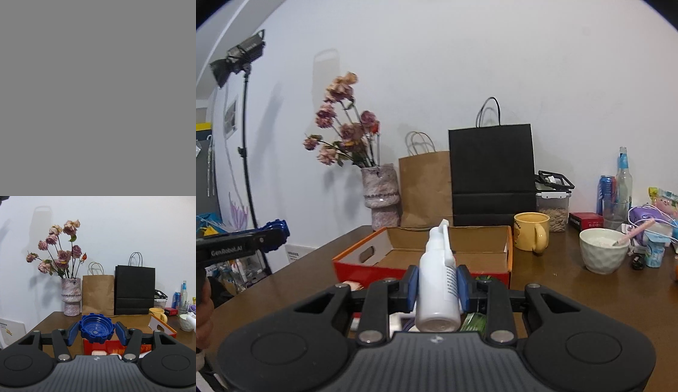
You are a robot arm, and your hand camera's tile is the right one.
The image puts the white spray bottle at <438, 280> at a depth of 12.1 centimetres.
Looking through the camera, the point at <444, 245> is about 15.4 centimetres away.
Straight-line distance, the white spray bottle at <438, 280> to the point at <258, 124>: 172.7 centimetres.
From the viewpoint of this photo, the point at <458, 384> is 3.9 centimetres away.
